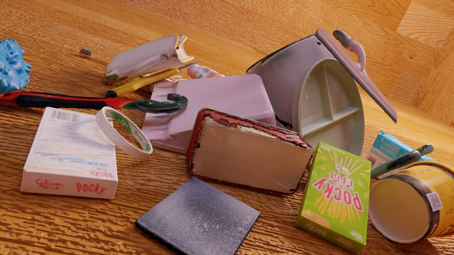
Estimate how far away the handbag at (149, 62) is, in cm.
64.0
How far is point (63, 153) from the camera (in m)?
0.364
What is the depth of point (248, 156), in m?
0.419
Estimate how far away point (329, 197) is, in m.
0.445
